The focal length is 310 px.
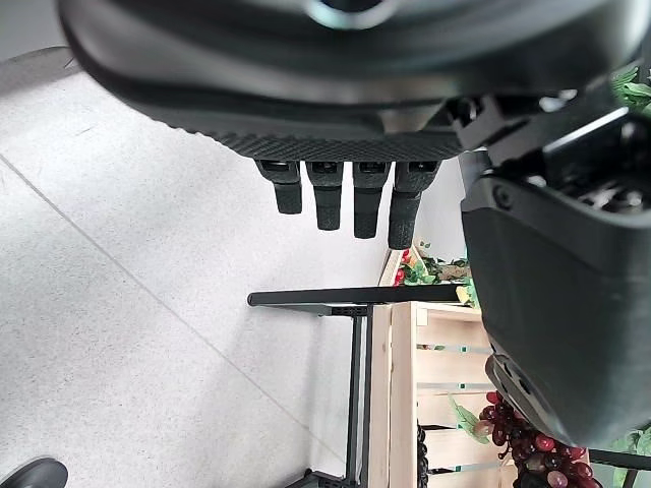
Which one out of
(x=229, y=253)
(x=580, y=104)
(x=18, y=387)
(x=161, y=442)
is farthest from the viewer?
(x=229, y=253)

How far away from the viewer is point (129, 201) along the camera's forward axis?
507 mm

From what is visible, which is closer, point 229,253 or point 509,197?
point 509,197

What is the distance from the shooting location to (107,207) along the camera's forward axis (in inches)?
18.89

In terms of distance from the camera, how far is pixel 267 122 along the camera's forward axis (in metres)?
0.057

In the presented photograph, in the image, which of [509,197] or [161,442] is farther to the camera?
[161,442]

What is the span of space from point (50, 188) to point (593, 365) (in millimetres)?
591

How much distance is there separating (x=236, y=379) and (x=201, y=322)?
0.485 feet

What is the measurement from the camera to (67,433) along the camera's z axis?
0.411 m

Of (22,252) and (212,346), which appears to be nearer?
(22,252)

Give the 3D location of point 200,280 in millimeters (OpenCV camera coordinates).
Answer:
(-273, 50, 601)

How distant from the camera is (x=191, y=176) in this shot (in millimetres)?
607

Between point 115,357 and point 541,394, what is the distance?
0.565 m

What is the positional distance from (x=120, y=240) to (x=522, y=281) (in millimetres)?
577

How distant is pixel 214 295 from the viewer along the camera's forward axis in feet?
2.033

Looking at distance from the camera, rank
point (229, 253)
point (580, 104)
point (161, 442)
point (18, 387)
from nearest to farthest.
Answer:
1. point (580, 104)
2. point (18, 387)
3. point (161, 442)
4. point (229, 253)

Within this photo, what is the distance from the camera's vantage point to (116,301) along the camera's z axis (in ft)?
1.560

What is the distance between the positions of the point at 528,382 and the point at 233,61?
0.309 feet

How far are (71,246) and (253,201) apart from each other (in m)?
0.370

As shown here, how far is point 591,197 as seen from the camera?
5.3 centimetres

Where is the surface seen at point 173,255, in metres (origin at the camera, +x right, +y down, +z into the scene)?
(-0.305, 0.002, 0.560)

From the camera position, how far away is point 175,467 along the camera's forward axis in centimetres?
52.1

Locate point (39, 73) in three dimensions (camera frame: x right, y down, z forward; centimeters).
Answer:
(-42.3, -25.3, 42.3)
